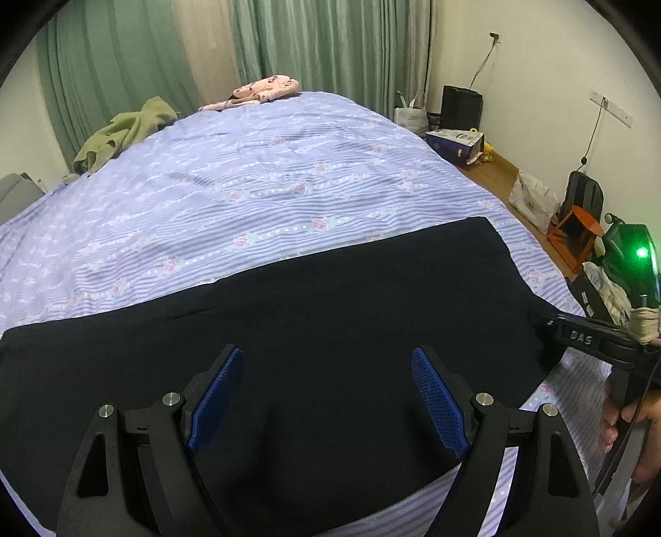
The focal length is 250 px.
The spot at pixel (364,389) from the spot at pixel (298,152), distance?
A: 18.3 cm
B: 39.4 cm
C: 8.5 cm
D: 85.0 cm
B
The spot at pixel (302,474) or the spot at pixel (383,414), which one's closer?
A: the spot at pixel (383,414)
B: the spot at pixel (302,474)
B
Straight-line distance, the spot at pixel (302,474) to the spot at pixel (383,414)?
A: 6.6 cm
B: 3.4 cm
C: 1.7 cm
A
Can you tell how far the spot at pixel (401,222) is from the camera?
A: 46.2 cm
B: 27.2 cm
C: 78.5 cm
B
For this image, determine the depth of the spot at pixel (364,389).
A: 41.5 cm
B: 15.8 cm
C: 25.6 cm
B
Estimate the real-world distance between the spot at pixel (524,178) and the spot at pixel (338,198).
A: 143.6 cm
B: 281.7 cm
A
